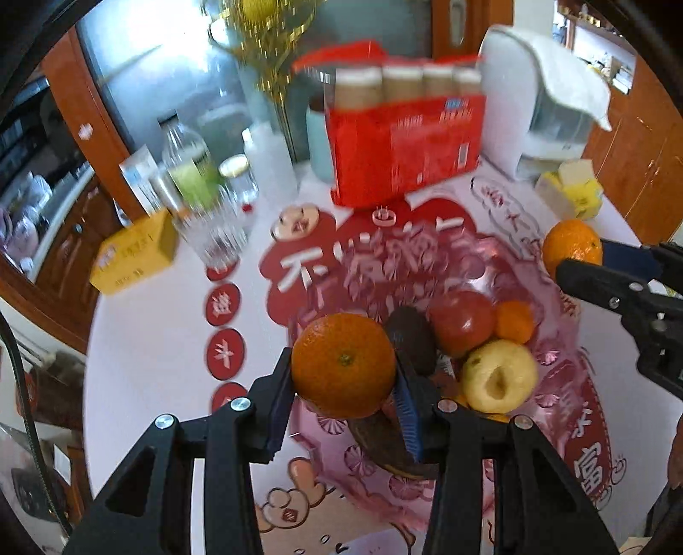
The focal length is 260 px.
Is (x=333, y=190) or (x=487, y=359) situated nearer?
(x=487, y=359)

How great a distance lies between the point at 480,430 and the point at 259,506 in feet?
0.80

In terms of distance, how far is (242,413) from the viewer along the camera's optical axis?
69 mm

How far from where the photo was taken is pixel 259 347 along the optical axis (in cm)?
27.6

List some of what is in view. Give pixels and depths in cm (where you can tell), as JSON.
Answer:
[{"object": "white appliance", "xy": [547, 103]}, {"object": "pink glass plate", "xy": [568, 342]}, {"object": "yellow apple", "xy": [500, 376], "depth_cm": 17.7}, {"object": "red tomato", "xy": [463, 320], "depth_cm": 20.4}, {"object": "dark oblong fruit", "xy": [412, 337], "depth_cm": 21.0}, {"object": "small mandarin", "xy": [515, 321], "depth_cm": 19.8}]

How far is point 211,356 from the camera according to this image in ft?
0.90

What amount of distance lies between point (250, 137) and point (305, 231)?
0.16 m

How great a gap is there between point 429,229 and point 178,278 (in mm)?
349

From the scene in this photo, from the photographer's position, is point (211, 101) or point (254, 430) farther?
point (211, 101)

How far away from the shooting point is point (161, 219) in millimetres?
352

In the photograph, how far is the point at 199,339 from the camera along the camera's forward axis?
28.7cm

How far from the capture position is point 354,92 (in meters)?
0.23

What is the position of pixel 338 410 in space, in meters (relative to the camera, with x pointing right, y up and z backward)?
(0.000, -0.043, -0.086)

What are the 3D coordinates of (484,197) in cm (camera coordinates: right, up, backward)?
(23.9, 15.1, -36.6)

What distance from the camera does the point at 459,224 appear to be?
0.34 metres

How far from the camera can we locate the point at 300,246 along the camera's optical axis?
34.5 centimetres

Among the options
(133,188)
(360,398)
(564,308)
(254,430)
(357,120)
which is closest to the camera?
(254,430)

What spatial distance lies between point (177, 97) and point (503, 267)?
0.55m
